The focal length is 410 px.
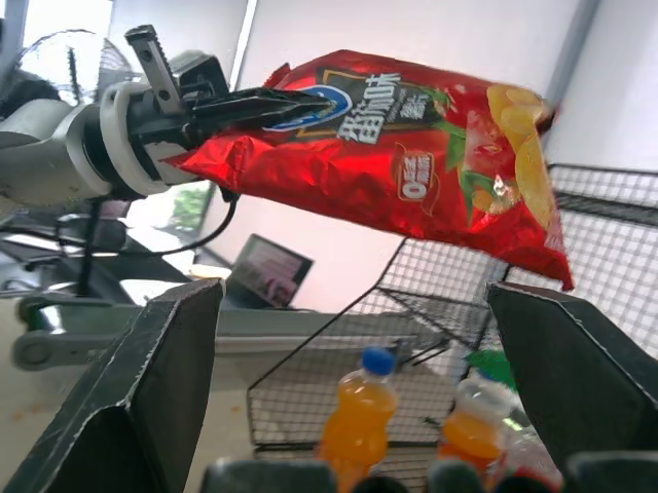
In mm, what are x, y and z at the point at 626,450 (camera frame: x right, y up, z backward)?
(46, -31, -61)

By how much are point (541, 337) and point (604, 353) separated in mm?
16

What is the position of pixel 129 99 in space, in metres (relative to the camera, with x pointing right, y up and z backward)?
(-0.126, 0.095, -0.260)

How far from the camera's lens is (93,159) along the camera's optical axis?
0.269 m

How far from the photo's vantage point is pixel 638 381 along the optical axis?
0.060 m

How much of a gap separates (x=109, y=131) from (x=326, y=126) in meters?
0.139

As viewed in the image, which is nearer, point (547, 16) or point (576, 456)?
point (576, 456)

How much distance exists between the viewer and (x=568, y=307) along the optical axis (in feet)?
0.246

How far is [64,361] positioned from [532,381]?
0.448 metres

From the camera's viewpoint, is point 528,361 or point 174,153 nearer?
point 528,361

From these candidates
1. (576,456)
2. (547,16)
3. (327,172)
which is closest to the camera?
(576,456)

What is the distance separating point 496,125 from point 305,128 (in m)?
0.104

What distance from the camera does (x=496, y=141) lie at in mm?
213

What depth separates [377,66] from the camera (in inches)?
10.02

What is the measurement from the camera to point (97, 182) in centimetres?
27.6

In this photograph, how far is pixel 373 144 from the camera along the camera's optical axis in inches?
8.42

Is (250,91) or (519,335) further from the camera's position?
(250,91)

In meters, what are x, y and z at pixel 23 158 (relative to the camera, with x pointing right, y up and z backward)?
(-0.201, 0.058, -0.268)

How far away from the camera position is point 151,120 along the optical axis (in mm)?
253

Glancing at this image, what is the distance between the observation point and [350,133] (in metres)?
0.220

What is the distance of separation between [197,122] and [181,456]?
0.213m

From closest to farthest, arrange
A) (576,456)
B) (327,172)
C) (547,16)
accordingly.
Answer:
(576,456), (327,172), (547,16)

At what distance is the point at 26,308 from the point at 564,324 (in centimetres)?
53.4
